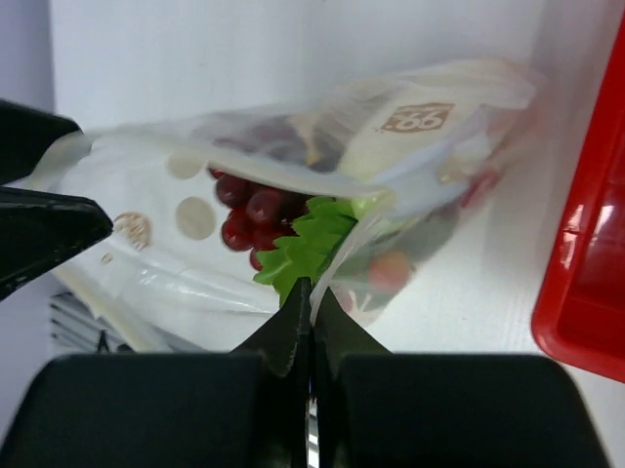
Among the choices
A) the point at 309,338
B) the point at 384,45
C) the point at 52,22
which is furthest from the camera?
the point at 52,22

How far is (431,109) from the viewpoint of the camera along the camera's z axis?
29.0 cm

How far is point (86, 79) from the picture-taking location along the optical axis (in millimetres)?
534

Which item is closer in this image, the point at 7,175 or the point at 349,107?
the point at 7,175

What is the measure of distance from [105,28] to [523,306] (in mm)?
583

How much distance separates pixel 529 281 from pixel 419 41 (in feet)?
0.67

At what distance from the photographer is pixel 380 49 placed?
0.32 m

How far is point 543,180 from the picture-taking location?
272 millimetres

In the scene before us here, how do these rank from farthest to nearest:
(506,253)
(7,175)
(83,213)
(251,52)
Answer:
1. (251,52)
2. (506,253)
3. (7,175)
4. (83,213)

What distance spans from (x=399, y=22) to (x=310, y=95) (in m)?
0.10

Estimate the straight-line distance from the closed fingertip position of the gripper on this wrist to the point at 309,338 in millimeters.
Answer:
60

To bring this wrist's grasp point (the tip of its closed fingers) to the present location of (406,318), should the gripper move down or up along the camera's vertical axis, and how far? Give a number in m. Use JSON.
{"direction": "down", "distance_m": 0.052}

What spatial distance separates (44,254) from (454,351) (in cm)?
30.2

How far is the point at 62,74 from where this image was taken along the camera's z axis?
0.56 metres

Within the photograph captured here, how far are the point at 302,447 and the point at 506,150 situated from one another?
0.28 meters

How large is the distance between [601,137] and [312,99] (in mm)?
234

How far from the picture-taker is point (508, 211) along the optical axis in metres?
0.29

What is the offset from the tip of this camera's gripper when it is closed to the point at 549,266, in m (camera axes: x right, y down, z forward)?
(0.132, -0.003, 0.063)

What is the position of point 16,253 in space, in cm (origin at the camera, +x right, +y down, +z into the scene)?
(-8.3, 0.4, 10.5)

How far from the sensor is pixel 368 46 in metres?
0.32

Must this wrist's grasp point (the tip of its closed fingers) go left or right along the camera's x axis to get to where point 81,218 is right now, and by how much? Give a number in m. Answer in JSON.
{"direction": "left", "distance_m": 0.067}

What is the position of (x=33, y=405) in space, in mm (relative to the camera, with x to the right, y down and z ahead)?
(-24, 14, 32)

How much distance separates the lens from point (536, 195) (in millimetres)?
275

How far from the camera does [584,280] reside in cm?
26.4

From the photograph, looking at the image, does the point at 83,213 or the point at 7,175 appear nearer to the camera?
the point at 83,213

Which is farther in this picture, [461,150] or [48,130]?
[461,150]

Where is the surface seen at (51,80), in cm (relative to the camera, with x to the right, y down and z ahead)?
(-42.5, -25.3, 60.6)
